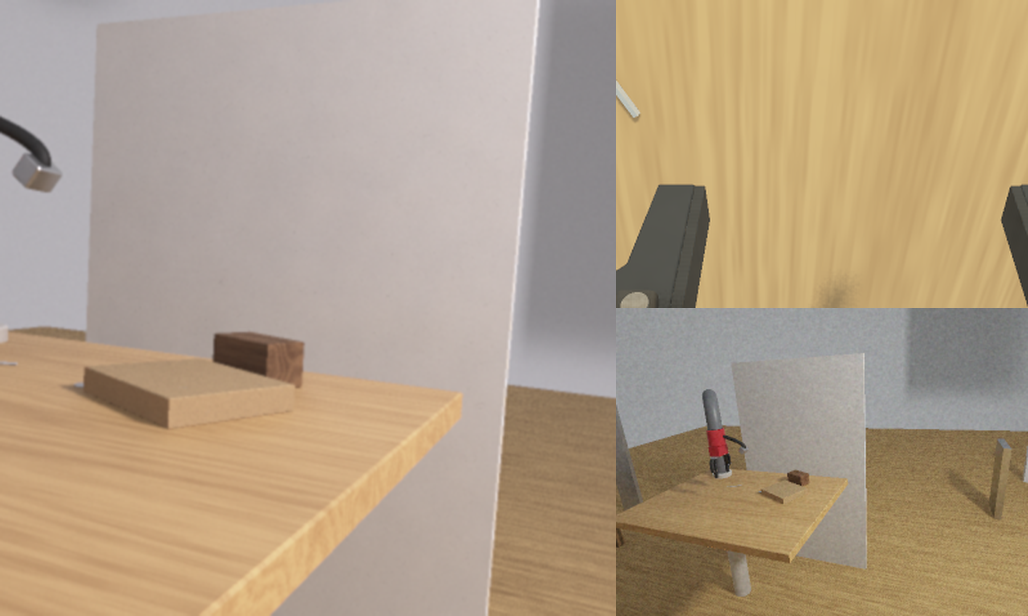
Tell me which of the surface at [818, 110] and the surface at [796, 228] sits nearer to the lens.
The surface at [818, 110]
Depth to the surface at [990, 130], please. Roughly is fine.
Approximately 24cm
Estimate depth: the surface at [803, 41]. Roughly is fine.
Approximately 21cm
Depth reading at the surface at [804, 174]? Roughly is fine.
Approximately 25cm
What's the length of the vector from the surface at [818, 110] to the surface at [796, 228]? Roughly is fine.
Approximately 7cm
